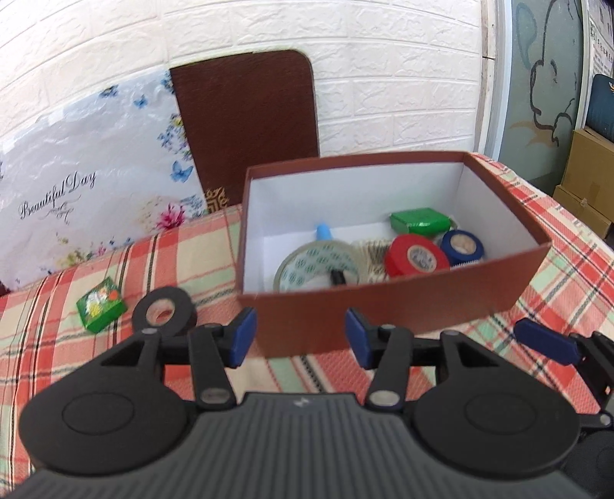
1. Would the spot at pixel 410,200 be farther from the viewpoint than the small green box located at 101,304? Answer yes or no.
yes
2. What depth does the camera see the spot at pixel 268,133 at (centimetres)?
Depth: 41.2 centimetres.
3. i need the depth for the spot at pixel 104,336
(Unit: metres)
It's about 0.269 metres away.
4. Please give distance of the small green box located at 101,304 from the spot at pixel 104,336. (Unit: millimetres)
39 millimetres or so.
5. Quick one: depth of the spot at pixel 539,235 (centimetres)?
Close to 20.1 centimetres.
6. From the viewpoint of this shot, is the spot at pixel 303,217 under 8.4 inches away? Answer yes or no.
no
